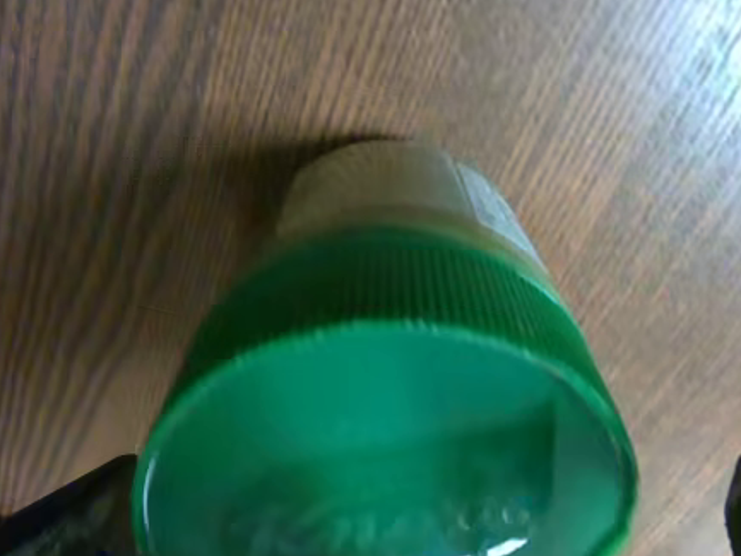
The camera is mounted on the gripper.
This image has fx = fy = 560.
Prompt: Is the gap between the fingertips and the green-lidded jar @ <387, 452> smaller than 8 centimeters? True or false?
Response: true

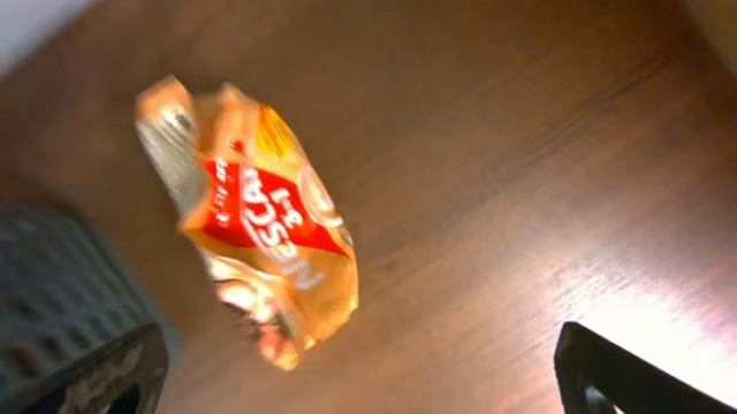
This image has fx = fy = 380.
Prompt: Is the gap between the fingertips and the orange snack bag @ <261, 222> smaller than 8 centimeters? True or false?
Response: false

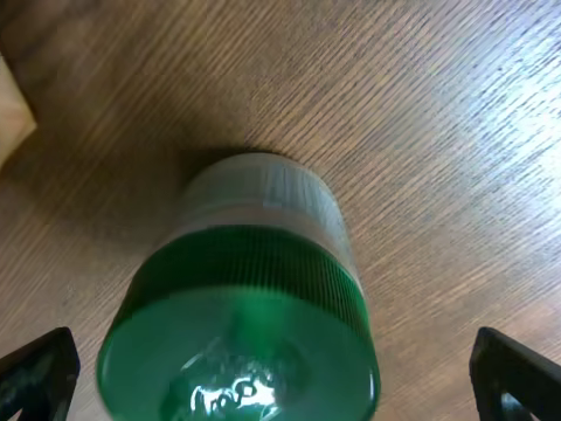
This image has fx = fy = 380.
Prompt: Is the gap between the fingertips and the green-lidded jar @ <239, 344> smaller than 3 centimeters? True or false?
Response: true

